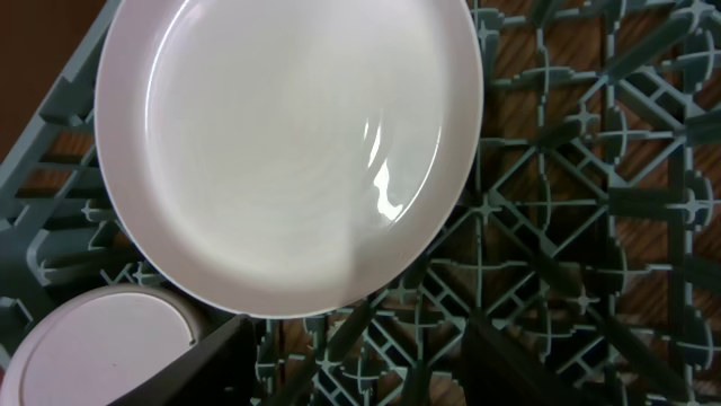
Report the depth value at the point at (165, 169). approx. 9.1 inches
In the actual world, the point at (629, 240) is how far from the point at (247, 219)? approx. 9.2 inches
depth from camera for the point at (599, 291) approx. 8.5 inches
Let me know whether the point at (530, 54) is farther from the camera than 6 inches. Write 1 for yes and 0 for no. 1
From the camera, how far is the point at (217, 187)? approx. 9.3 inches
